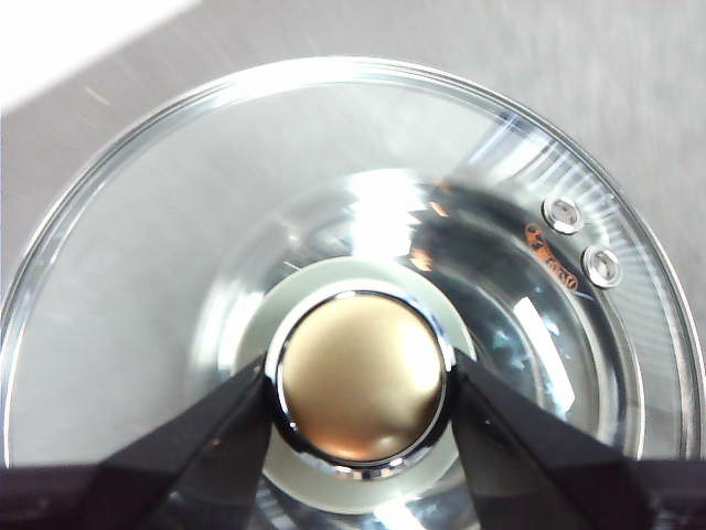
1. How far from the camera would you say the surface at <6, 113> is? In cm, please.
~50.8 centimetres
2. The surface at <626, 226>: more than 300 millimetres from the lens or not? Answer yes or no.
No
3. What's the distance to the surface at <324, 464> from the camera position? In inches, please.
~4.2 inches
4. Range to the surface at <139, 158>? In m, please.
~0.173 metres
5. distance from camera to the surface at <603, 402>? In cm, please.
~17.9 centimetres
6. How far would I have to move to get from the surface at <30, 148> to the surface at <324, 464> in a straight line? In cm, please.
~52.9 centimetres
